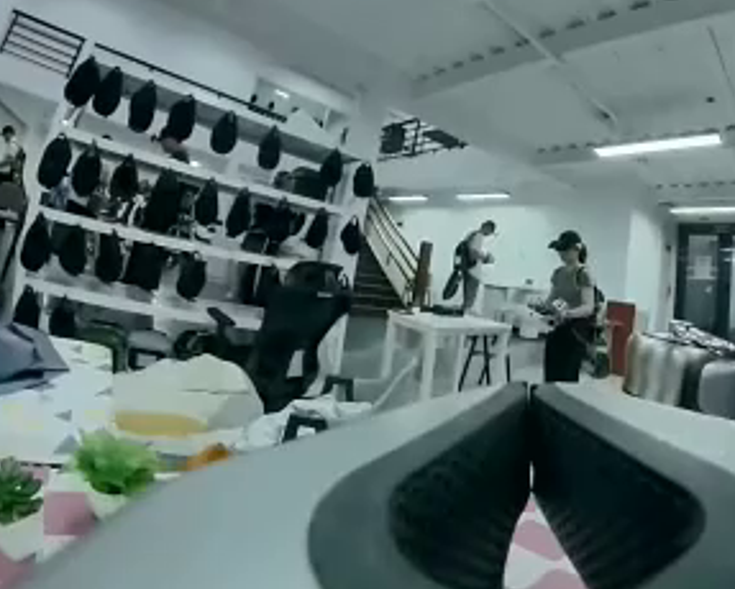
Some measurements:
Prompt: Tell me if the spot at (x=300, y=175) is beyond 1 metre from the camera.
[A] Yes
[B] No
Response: A

